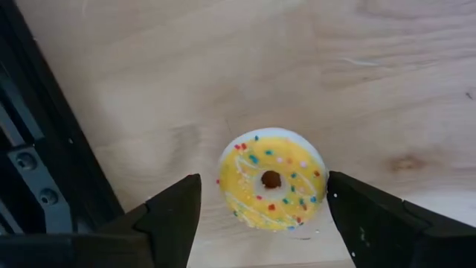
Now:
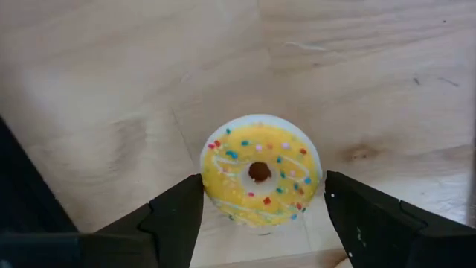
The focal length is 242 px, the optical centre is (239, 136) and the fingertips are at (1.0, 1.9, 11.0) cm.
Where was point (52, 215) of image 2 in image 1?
[112, 209]
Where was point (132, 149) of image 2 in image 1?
[187, 152]
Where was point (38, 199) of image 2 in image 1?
[101, 194]
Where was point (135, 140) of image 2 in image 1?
[190, 145]
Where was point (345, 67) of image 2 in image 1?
[395, 81]
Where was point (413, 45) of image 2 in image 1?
[467, 60]
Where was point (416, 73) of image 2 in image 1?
[468, 87]
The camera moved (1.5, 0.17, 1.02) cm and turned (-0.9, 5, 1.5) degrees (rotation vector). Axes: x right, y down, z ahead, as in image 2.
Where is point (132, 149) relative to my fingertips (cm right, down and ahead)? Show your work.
Same point in image 1: (187, 152)
Lens distortion: small
Corrected for the turn = (187, 152) rotated by (0.9, -5, -1.5) degrees = (165, 150)
Shift in x = 165 − 132 = 33 px
Pixels from centre = 165 − 239 = -74 px
Depth = (focal length × move right − pixels from centre × move ahead) ÷ shift = (242 × 1.5 − (-74) × 1.02) ÷ 33 = (363 − (-75.48)) ÷ 33 = 438.48 ÷ 33 = 13.3 cm
Right of the camera = (x − centre x) × depth ÷ focal length = (132 − 239) × 13.3 ÷ 242 = -5.9 cm
Down from the camera = (y − centre y) × depth ÷ focal length = (149 − 136) × 13.3 ÷ 242 = 0.7 cm
From the fingertips = (right, down, depth) − fingertips = (-5.9, 0.7, 13.3) − (1.0, 1.9, 11.0) = (-6.9, -1.2, 2.3) cm
Between the fingers? no
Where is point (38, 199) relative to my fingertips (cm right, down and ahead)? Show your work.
Same point in image 1: (101, 194)
Lens distortion: small
Corrected for the turn = (101, 194) rotated by (0.9, -5, -1.5) degrees = (74, 197)
Shift in x = 74 − 38 = 36 px
Pixels from centre = 74 − 239 = -165 px
Depth = (focal length × move right − pixels from centre × move ahead) ÷ shift = (242 × 1.5 − (-165) × 1.02) ÷ 36 = (363 − (-168.3)) ÷ 36 = 531.3 ÷ 36 = 14.8 cm
Right of the camera ≈ -12.5 cm
Down from the camera ≈ 3.9 cm
From the fingertips = (right, down, depth) − fingertips = (-12.5, 3.9, 14.8) − (1.0, 1.9, 11.0) = (-13.5, 2.0, 3.8) cm
Between the fingers? no
